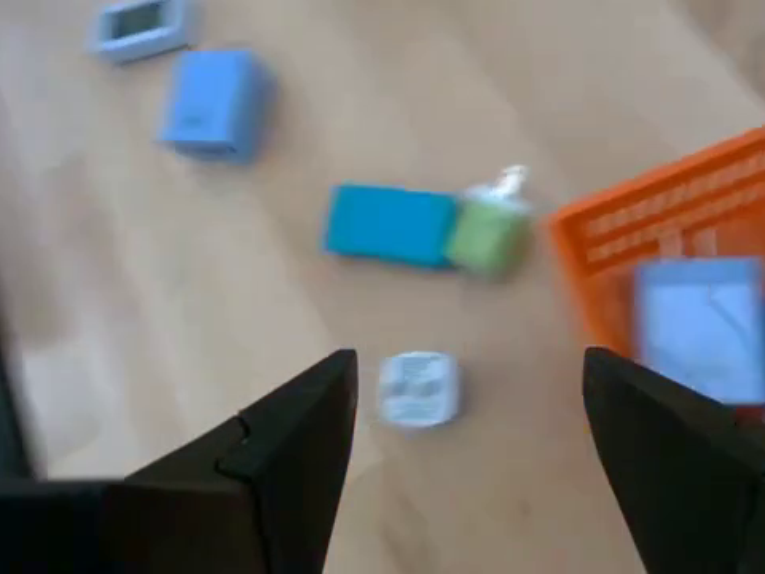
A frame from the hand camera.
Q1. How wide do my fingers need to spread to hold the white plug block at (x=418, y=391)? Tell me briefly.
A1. Approximately 3.3 cm.

